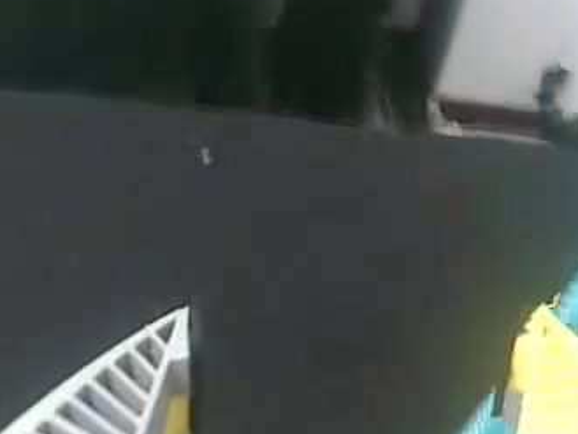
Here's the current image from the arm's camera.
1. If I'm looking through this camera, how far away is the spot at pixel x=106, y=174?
45.7 cm
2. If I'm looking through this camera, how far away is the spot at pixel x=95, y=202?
43.5 cm
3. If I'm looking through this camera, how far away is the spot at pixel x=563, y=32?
175.2 cm
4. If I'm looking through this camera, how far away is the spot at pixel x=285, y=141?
51.1 cm
